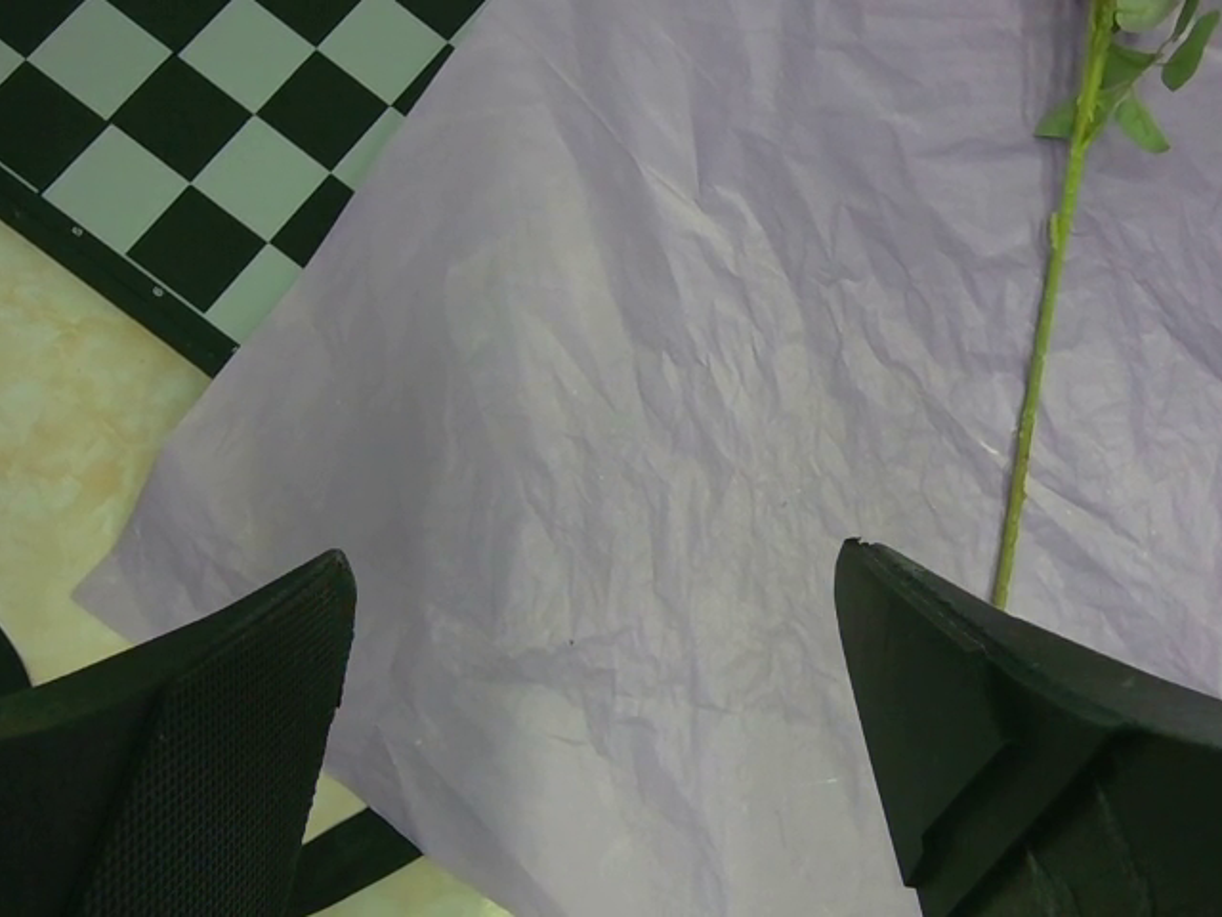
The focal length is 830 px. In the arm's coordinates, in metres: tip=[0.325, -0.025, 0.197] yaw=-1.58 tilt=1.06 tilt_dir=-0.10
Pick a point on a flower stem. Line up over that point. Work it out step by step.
Flower stem: pixel (1072, 172)
Going straight down, the gripper lands at: (537, 587)
Offset right in the image ≈ 0.238 m
Offset up in the image ≈ 0.188 m
Image right, in the arm's axes = (cos(yaw), sin(yaw)) = (cos(-1.58), sin(-1.58)) = (-0.009, -1.000)
Image up, in the arm's axes = (-sin(yaw), cos(yaw)) = (1.000, -0.009)
Move = offset right · image right + offset up · image up = 0.238 · (-0.009, -1.000) + 0.188 · (1.000, -0.009) = (0.186, -0.240) m
Goal = tip + move = (0.325, -0.025) + (0.186, -0.240) = (0.511, -0.265) m
Length of the move = √(0.186² + (-0.240)²) = 0.304 m
Lined up already (within 0.02 m)? 0.304 ≥ 0.02, so no
